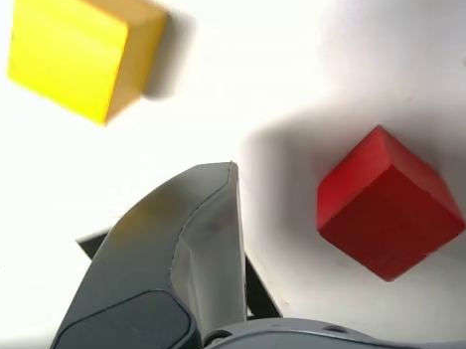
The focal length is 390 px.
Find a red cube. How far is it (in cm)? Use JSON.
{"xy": [388, 205], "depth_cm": 14.3}
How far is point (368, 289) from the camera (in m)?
0.217
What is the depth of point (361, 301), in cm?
22.3
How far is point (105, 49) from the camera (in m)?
0.132
